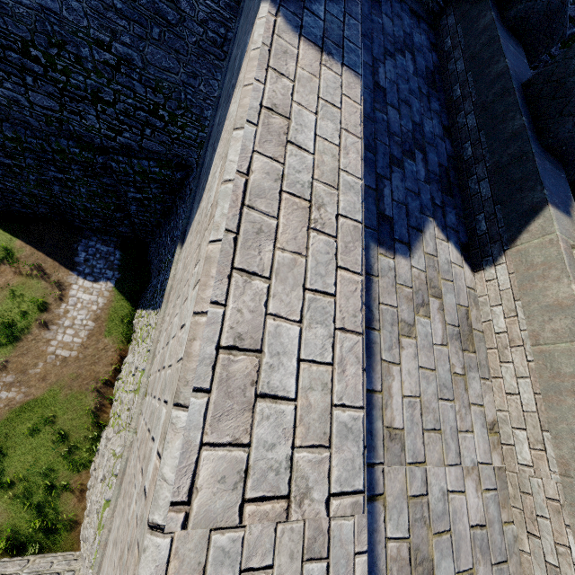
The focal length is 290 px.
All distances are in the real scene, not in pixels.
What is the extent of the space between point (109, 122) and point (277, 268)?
12.4m

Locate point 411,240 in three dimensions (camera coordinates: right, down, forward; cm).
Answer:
(167, -63, 386)

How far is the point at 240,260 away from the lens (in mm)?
1430

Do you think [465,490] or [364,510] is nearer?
[364,510]

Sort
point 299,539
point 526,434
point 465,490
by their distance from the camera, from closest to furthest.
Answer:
point 299,539
point 465,490
point 526,434

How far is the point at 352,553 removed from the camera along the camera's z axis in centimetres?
127

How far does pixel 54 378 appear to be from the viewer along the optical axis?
12.9 metres

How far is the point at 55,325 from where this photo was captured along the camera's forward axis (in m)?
13.5

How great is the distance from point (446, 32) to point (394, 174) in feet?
15.6

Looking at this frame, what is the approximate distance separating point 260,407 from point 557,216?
14.9 ft

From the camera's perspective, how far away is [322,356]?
4.90ft

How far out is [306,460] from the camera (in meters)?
1.30

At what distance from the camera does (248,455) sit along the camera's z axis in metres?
1.19

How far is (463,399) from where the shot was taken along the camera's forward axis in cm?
344

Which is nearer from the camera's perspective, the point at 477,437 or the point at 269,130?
the point at 269,130

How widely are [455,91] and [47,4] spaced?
10.0m

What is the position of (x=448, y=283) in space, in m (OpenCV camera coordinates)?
(2.22, -0.06, 3.96)

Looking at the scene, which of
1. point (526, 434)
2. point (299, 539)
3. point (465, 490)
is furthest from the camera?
point (526, 434)

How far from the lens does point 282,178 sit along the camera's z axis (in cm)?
172

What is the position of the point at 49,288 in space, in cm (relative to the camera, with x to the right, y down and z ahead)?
(-1138, 6, 1377)

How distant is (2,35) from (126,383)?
12.2m

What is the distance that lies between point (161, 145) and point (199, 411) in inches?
493

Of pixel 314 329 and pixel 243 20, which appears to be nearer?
pixel 314 329
